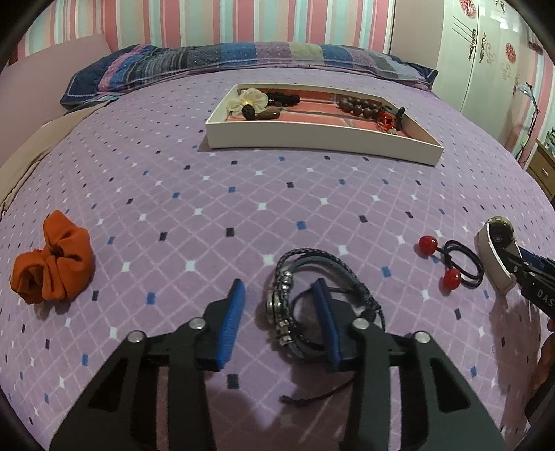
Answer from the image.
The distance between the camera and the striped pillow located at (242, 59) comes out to 732 millimeters.
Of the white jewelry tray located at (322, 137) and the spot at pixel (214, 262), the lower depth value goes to the spot at pixel (214, 262).
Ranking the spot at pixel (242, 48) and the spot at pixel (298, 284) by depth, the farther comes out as the spot at pixel (242, 48).
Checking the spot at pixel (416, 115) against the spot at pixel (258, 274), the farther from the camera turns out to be the spot at pixel (416, 115).
